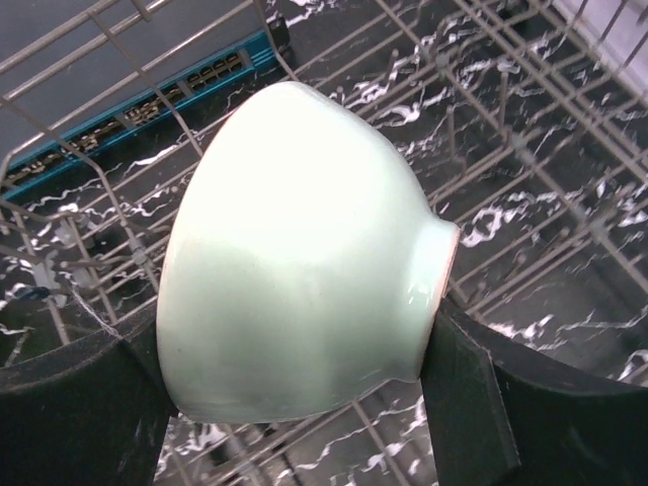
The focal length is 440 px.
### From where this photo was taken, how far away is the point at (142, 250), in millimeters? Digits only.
408

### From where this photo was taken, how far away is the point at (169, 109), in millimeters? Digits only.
420

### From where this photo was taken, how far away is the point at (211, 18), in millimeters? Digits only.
421

